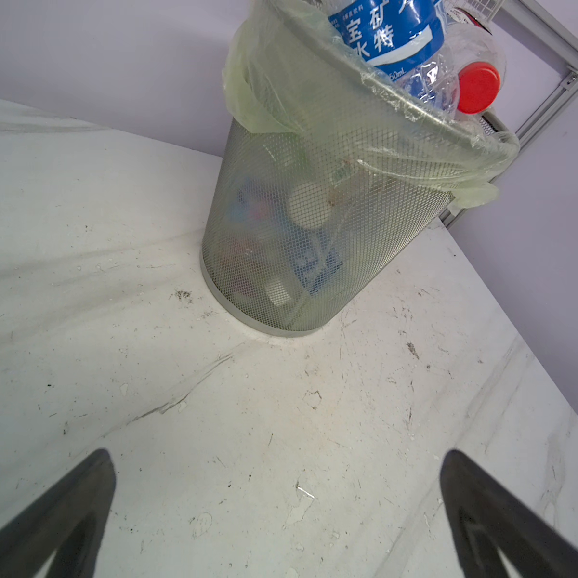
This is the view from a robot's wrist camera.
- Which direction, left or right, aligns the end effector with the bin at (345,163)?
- right
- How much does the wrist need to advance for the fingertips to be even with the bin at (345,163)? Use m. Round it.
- ~0.19 m
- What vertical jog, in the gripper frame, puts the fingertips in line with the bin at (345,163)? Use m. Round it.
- up: 0.05 m
